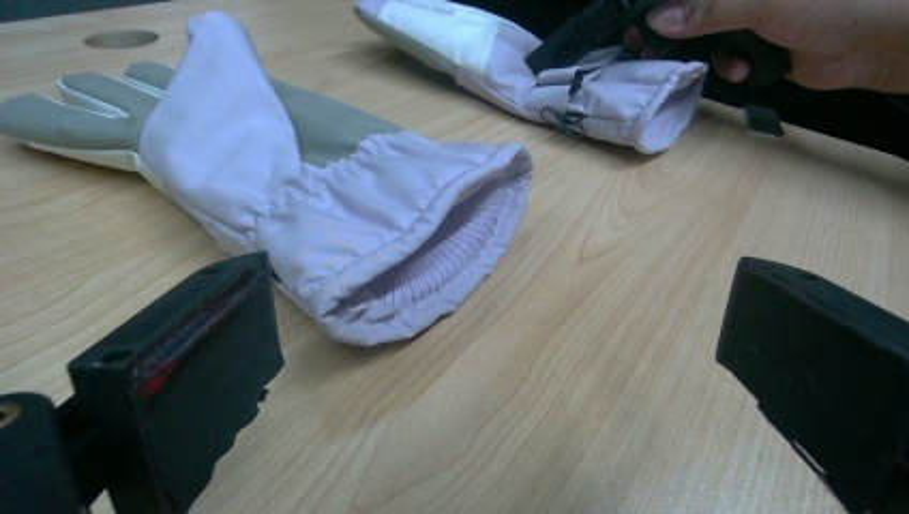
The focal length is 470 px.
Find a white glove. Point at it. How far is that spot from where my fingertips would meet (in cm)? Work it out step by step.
Where the fingertips would meet: pixel (494, 288), depth: about 11.4 cm
White glove: pixel (629, 103), depth: about 25.5 cm
Ahead = object depth - fingertip depth = 25.5 - 11.4 = 14.1 cm
Right of the fingertips: about 8.6 cm
Down from the fingertips: about -9.2 cm
Distance = sqrt(ahead^2 + right^2 + down^2) = sqrt(14.1^2 + 8.6^2 + (-9.2)^2) = 18.9 cm
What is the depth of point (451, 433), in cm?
13.3
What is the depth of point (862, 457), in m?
0.064
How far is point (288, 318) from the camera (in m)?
0.161
